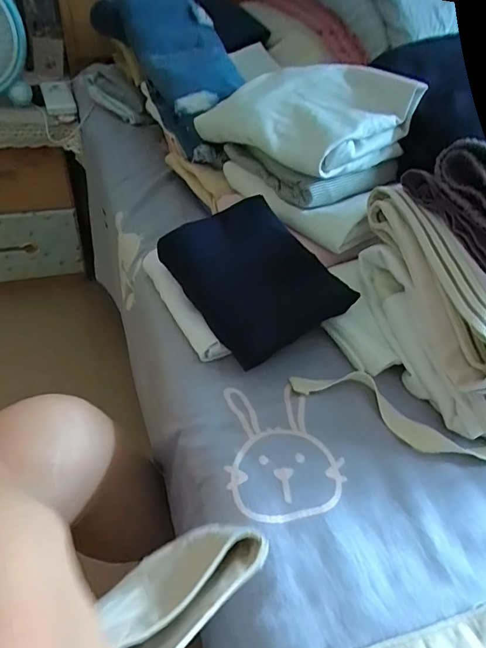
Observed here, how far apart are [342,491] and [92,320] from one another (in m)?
0.946

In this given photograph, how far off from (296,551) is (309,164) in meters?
0.353

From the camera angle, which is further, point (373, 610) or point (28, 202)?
point (28, 202)

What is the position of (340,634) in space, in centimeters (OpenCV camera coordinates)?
(5.7, 18.0, 26.3)

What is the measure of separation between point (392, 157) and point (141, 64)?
1.366 ft

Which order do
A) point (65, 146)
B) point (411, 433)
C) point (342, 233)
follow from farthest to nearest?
point (65, 146), point (342, 233), point (411, 433)

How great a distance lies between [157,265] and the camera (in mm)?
476

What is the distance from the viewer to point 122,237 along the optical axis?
0.596 meters

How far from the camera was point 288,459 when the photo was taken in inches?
13.48

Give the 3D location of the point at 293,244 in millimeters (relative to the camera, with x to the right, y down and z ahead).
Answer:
(50, -80, 454)

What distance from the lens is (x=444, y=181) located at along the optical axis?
393mm

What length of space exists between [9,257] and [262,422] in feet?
2.936

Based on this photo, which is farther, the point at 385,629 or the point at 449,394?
the point at 449,394

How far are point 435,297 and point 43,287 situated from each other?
964mm

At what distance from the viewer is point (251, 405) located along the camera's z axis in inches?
14.90

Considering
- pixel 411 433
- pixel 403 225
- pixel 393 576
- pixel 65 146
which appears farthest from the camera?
pixel 65 146

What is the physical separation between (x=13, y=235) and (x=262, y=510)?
915mm

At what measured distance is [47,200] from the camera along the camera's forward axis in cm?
94.6

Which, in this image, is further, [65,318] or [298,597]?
[65,318]

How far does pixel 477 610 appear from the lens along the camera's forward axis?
271mm

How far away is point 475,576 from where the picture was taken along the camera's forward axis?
0.958ft

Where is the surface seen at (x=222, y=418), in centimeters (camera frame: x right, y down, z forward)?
(-1.6, 7.6, 36.7)

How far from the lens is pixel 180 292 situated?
45.1 cm
